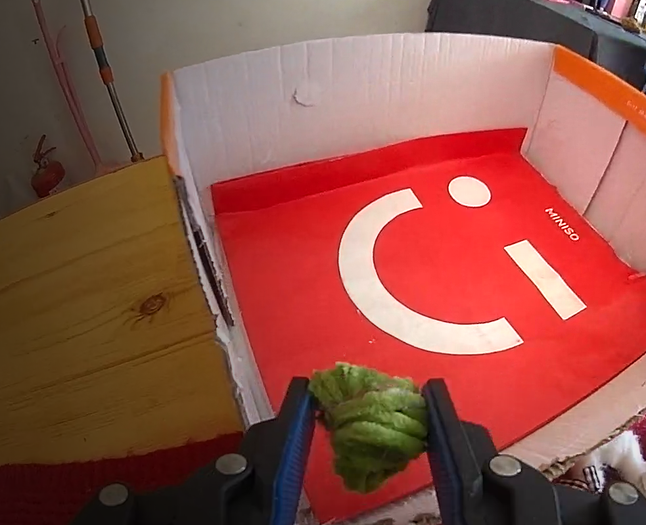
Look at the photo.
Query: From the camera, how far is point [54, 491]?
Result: 14.6cm
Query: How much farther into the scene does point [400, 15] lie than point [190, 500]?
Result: 103.9cm
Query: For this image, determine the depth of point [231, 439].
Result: 16.7cm
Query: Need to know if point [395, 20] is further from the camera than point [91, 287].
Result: yes
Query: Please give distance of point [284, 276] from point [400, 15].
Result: 121.6cm
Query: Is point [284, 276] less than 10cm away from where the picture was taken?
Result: no
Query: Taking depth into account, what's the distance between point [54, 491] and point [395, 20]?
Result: 136.6cm
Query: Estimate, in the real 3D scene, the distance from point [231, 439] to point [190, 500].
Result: 11.0cm
